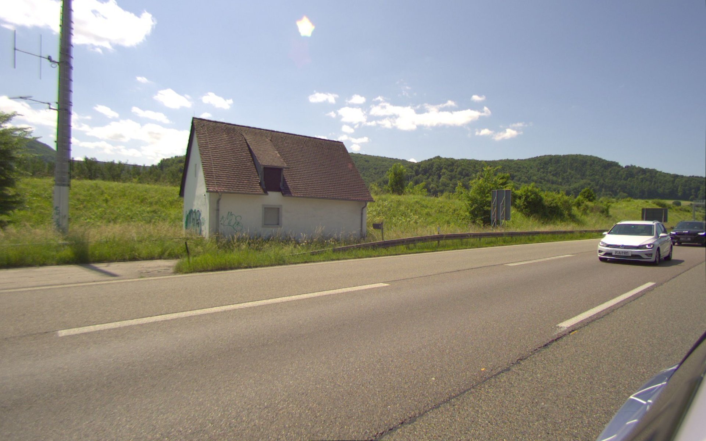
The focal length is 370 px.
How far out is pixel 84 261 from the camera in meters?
13.3

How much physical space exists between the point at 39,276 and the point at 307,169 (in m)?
14.8

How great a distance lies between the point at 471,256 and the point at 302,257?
22.5 ft

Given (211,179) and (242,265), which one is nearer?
(242,265)

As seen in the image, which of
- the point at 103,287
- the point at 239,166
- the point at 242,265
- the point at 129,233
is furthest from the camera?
the point at 239,166

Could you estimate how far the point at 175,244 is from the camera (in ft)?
53.3

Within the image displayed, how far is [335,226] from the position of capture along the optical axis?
2275 centimetres

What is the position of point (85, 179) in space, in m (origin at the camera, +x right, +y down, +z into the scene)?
(-19.17, -2.56, 26.63)

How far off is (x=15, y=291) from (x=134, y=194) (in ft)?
72.7

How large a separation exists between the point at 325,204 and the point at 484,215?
52.1ft

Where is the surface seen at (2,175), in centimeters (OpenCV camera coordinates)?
(-1549, -176, 1634)

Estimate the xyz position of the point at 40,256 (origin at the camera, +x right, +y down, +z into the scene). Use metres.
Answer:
(-10.54, 1.34, 12.51)

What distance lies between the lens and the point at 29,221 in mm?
20757

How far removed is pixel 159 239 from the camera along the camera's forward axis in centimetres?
1605

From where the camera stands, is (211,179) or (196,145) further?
(196,145)

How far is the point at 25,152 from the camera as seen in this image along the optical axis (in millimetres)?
18015

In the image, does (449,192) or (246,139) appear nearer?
(246,139)

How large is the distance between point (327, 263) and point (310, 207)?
31.4 ft

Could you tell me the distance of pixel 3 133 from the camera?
1628 cm

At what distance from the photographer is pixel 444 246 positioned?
18.4 m

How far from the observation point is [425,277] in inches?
365

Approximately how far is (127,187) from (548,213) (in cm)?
4070

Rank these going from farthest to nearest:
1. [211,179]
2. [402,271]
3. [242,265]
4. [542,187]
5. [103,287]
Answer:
[542,187]
[211,179]
[242,265]
[402,271]
[103,287]
